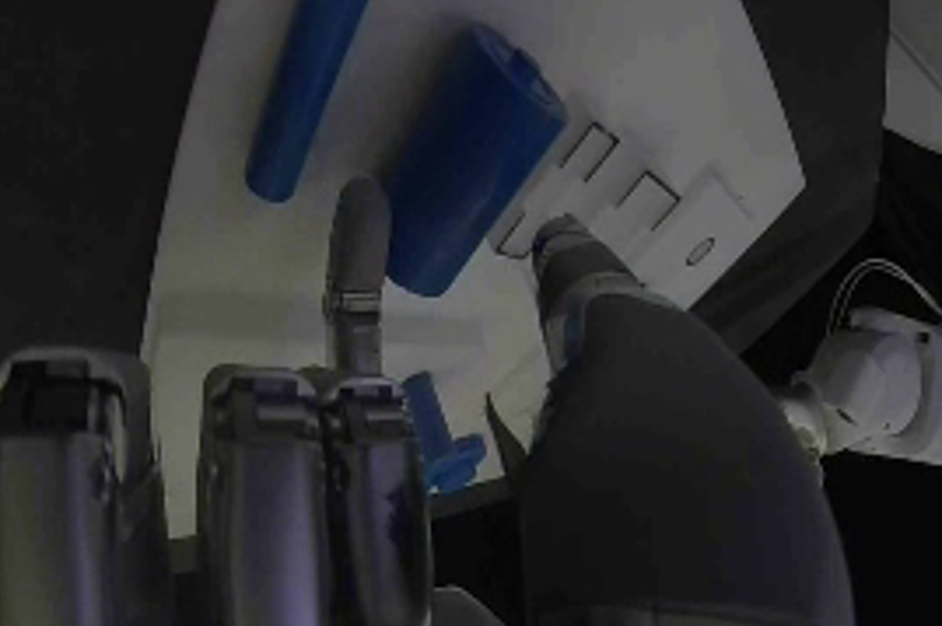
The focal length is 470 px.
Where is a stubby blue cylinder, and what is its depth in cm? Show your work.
Position in the image: (492, 113)
Edge pixels: (411, 133), (510, 199)
Span in pixels = √((510 − 411)² + (199 − 133)²) = 119 px
Real span ≈ 3.1 cm
Depth = focal length × real span / span in pixels = 470 × 3.1 / 119 = 12.2 cm
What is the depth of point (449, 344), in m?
0.221
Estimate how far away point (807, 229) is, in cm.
37.9
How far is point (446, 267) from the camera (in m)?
0.139
